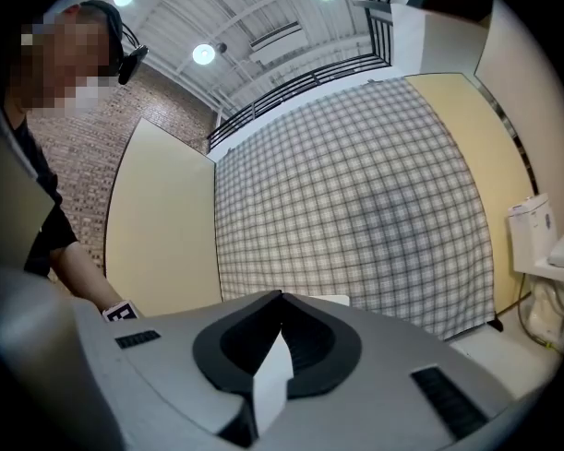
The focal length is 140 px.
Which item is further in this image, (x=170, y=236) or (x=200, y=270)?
(x=200, y=270)

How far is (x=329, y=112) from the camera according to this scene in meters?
0.783

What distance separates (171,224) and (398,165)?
153.0 centimetres

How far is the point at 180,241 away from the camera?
0.951 metres

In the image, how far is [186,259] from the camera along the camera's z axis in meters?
0.959

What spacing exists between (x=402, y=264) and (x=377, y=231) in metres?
0.210

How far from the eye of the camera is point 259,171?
3.336 ft

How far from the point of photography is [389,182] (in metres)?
0.600

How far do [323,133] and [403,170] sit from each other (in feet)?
1.769

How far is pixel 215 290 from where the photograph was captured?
3.660ft

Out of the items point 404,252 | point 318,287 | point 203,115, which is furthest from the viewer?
point 203,115

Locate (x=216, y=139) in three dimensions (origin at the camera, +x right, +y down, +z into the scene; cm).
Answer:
(-156.4, -202.5, 282.6)

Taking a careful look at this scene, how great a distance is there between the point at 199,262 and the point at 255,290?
1.756 ft

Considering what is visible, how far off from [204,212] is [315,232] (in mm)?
1012

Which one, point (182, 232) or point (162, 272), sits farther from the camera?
point (182, 232)

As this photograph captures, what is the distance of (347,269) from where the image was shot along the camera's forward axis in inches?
25.97

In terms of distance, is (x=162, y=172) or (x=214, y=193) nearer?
(x=162, y=172)

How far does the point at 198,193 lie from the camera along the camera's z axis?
1161mm

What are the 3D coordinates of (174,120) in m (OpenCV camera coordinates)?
(-2.422, -2.321, 2.196)

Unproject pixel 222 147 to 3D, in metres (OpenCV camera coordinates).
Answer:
(-1.291, -1.671, 2.621)

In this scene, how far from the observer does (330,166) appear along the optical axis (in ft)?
2.476

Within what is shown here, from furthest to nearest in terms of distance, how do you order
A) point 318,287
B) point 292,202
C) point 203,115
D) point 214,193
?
1. point 203,115
2. point 214,193
3. point 292,202
4. point 318,287

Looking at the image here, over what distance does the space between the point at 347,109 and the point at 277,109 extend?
1.779 meters
